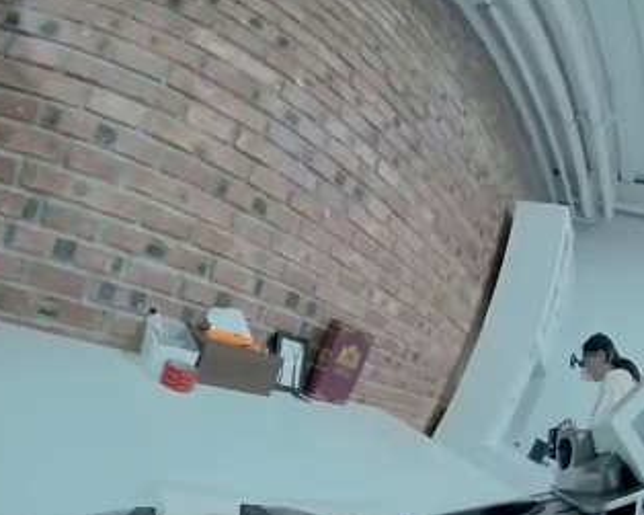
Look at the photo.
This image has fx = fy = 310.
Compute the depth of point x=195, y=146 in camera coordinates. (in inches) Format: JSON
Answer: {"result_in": 24.7}
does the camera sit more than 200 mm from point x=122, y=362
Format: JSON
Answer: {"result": true}
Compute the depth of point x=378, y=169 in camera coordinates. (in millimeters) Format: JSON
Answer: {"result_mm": 1008}
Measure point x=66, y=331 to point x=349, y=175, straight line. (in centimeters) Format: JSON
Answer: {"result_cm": 82.0}
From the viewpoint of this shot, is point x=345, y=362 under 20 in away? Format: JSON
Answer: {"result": false}
